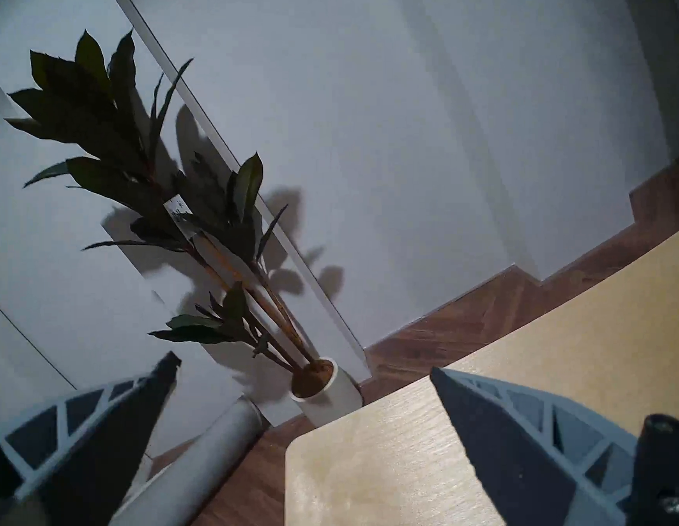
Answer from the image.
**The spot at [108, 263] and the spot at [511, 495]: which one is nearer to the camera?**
The spot at [511, 495]

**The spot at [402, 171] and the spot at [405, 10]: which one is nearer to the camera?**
The spot at [405, 10]

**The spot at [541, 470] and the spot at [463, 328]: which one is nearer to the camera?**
The spot at [541, 470]

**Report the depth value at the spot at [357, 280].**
1.66 meters

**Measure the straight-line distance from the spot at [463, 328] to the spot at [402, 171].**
0.68 meters

